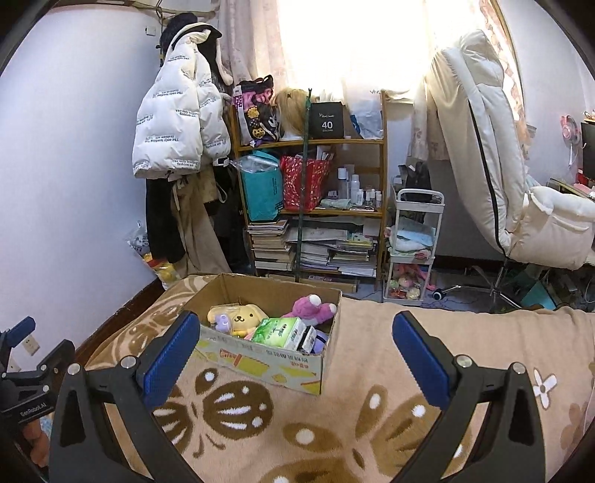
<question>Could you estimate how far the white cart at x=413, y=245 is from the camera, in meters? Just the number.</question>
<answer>0.848</answer>
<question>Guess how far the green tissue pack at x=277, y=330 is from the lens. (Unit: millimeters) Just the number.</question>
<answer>297</answer>
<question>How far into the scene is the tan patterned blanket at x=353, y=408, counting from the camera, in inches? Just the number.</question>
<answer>10.9</answer>
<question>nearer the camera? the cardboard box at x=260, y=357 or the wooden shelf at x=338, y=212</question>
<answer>cardboard box</answer>
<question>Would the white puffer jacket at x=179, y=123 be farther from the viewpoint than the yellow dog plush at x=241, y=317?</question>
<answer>yep</answer>
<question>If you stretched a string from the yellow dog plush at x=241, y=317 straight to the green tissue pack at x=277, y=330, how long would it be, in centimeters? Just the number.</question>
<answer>13.3</answer>
